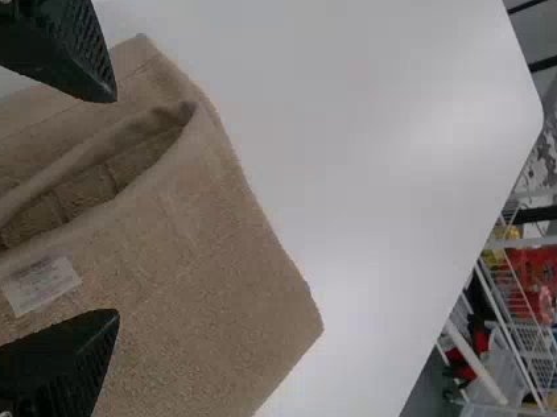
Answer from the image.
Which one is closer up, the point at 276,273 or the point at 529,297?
point at 276,273

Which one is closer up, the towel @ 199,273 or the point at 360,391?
towel @ 199,273

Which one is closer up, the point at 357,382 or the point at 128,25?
point at 128,25

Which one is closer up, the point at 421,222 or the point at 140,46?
point at 140,46

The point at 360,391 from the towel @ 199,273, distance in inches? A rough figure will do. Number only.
8

